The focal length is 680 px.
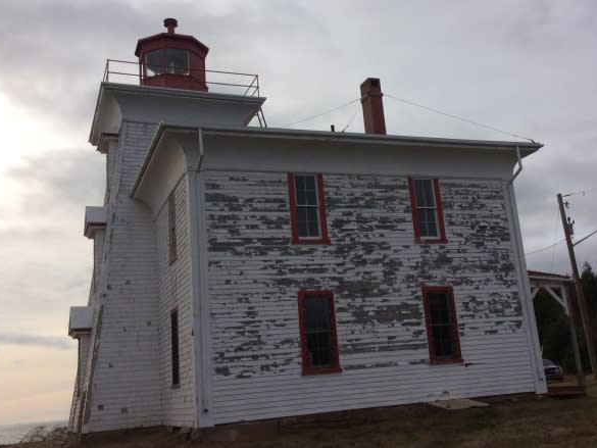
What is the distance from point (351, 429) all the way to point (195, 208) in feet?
20.7

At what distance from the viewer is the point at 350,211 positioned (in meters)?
17.7

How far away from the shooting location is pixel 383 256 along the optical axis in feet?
57.8

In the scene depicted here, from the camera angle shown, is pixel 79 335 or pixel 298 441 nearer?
pixel 298 441

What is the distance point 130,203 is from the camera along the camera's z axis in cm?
2092

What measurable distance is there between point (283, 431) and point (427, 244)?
625 cm

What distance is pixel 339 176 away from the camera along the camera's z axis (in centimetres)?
1789

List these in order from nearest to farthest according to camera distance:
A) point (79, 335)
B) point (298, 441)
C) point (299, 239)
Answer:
point (298, 441)
point (299, 239)
point (79, 335)

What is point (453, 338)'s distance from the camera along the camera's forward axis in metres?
17.5

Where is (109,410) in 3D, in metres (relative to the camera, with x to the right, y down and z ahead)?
(-5.11, 5.06, 18.65)

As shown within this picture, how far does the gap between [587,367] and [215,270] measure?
1223 inches

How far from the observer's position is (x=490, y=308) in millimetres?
18093

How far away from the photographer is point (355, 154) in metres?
18.1

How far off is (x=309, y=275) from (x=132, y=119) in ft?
28.4

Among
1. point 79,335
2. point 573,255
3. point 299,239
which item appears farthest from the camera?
point 573,255

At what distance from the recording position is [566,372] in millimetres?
38491

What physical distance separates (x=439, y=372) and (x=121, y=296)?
9.29 meters

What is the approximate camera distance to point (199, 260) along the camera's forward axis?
16.1 metres

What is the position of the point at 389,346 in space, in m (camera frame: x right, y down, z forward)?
(2.28, 3.08, 16.90)

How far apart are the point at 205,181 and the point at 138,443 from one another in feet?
21.8

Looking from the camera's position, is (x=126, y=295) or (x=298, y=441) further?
(x=126, y=295)

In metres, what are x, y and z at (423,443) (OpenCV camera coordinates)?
(2.49, 4.40, 13.43)

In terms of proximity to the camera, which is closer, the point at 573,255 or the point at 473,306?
the point at 473,306
